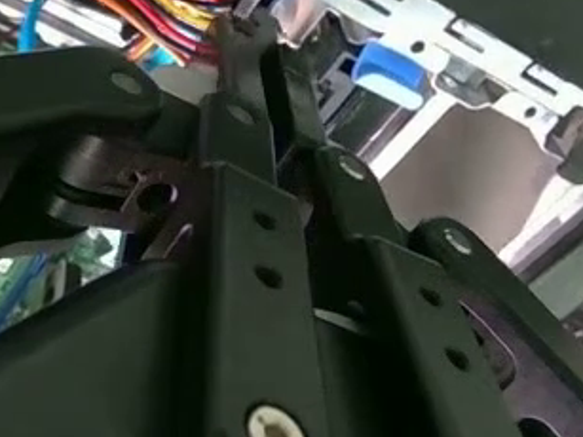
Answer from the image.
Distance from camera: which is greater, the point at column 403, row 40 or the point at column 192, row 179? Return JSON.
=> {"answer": "point at column 403, row 40"}
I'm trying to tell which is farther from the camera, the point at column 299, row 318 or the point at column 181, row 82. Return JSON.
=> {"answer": "point at column 181, row 82"}
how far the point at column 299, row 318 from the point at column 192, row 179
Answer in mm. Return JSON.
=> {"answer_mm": 30}
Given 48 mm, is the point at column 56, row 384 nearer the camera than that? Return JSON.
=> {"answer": false}
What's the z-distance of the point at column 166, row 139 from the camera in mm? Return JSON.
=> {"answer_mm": 114}
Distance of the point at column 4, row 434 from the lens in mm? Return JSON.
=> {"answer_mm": 62}
